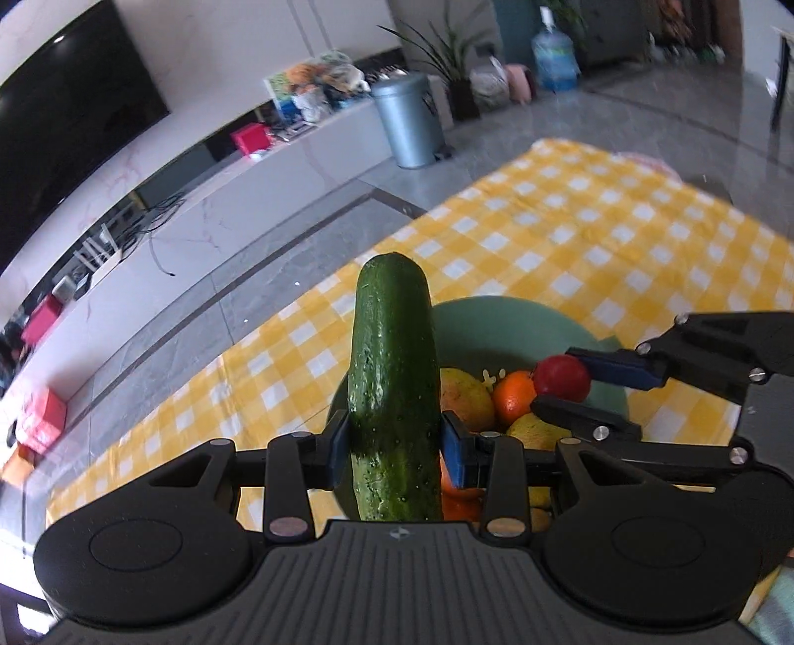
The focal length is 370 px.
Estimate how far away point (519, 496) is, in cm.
7.1
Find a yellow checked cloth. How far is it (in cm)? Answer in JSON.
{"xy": [577, 229], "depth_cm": 39.9}
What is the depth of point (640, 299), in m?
0.311
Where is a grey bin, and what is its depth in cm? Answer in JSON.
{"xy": [403, 99], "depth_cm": 125.8}
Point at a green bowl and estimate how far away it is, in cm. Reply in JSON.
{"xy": [484, 332], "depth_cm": 28.2}
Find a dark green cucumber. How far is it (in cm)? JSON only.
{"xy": [392, 377], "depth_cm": 13.5}
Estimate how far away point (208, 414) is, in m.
0.381
